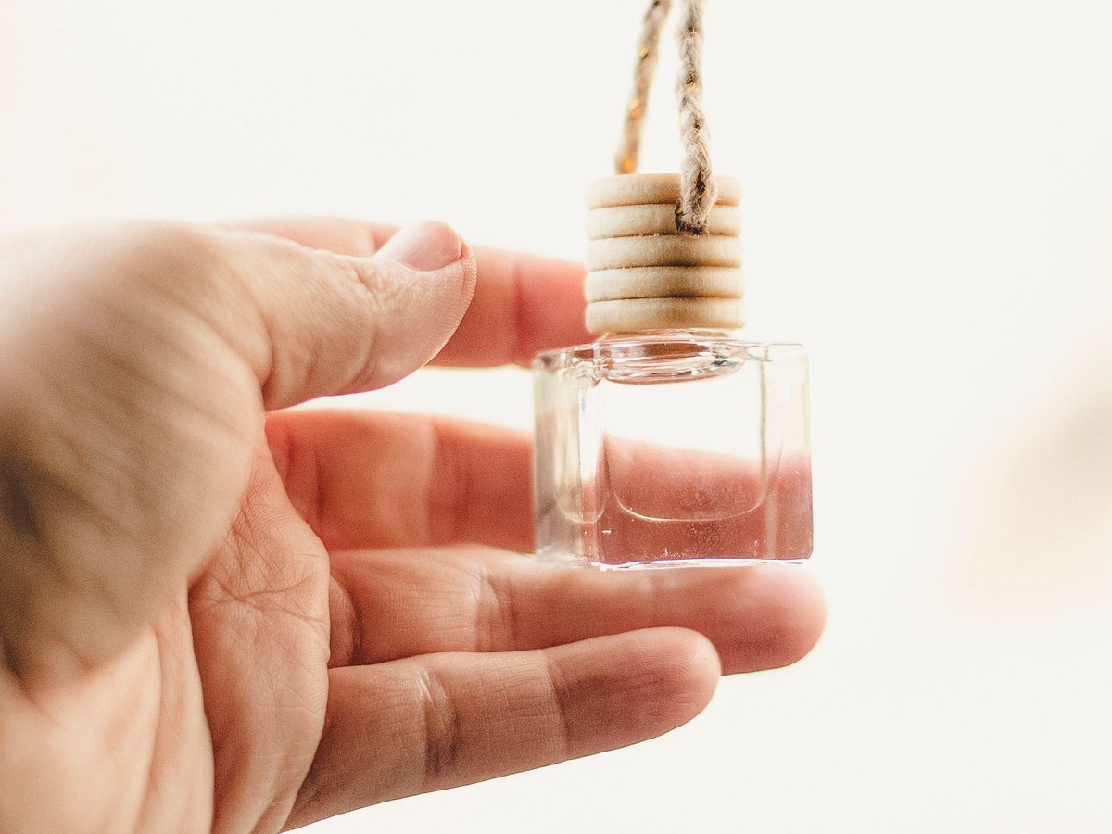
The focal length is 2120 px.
**Question:** Estimate the distance from the camera to the square glass bottle at (673, 450). (Unit: cm)
**Answer:** 26.5 cm

**Question:** How far is the rope loop from where the picture was taken (cm)?
**Answer:** 22.0 cm

**Question:** For a two-finger grasp, how wide is the square glass bottle at (673, 450) (cm)?
**Answer:** 2.9 cm

**Question:** Grasp planning: width of the wooden bottle cap at (662, 259) (cm)?
**Answer:** 1.8 cm

